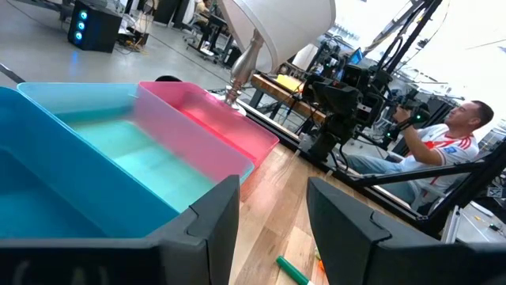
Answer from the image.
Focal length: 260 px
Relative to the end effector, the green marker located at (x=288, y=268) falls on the right.
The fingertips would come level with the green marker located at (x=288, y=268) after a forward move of 15.5 centimeters.
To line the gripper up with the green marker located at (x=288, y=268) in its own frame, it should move 3.3 centimeters to the right and 20.3 centimeters down.
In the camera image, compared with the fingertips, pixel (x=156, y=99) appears higher.
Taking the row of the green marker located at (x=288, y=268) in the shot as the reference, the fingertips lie above it.
